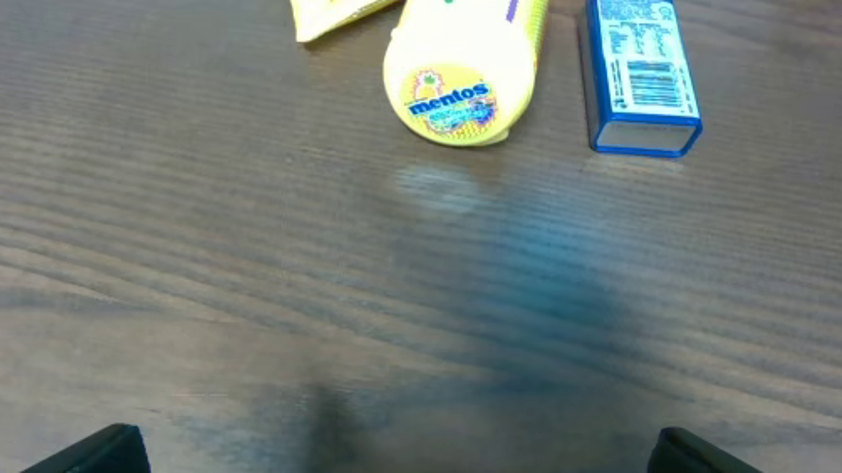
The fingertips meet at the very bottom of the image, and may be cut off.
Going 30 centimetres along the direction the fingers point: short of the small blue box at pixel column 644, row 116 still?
No.
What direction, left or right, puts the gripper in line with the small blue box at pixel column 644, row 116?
Right.
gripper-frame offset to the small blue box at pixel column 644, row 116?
Right: 9.8 centimetres, then up: 3.1 centimetres, then forward: 14.4 centimetres.
